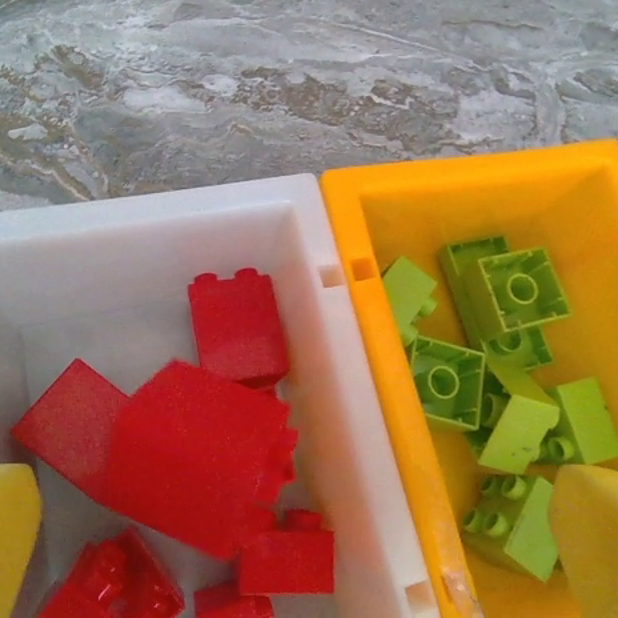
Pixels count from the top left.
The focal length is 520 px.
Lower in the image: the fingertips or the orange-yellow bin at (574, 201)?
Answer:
The fingertips are lower in the image.
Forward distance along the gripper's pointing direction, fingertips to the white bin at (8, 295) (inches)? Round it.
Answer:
The forward distance from the fingertips along the tool axis to the white bin at (8, 295) is 3 inches.
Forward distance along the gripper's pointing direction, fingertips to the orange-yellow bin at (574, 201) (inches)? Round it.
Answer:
The forward distance from the fingertips along the tool axis to the orange-yellow bin at (574, 201) is 5 inches.
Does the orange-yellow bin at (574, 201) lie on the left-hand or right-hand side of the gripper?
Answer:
The orange-yellow bin at (574, 201) is positioned to the gripper's right.
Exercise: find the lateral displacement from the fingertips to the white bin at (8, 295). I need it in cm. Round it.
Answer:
Compared with the fingertips, the white bin at (8, 295) sits off to the side by 9 centimeters left.
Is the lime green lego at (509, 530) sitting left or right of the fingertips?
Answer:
The lateral correction needed for the lime green lego at (509, 530) is to the right.
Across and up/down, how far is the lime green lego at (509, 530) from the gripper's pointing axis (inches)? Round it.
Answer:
The alignment correction needed for the lime green lego at (509, 530) in the gripper's frame is 3 inches right and 3 inches down.
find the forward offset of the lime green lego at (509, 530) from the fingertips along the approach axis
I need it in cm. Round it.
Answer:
The along-axis distance from the fingertips to the lime green lego at (509, 530) works out to 7 centimeters.
